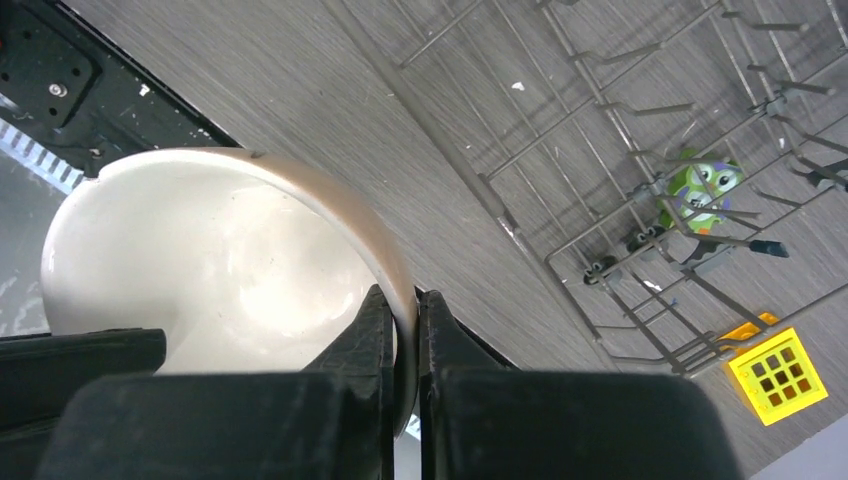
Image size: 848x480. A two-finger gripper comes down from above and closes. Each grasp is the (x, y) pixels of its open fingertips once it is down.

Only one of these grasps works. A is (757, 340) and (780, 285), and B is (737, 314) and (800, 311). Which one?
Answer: A

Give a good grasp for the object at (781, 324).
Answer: [[755, 334], [773, 296]]

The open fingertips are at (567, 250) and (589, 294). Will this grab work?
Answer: No

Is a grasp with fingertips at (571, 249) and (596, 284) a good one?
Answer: No

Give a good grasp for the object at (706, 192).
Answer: [[724, 271], [773, 209]]

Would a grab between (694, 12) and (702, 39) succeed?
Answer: No

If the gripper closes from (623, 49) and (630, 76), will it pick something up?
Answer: No

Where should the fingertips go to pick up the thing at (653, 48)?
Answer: [[655, 33], [662, 59]]

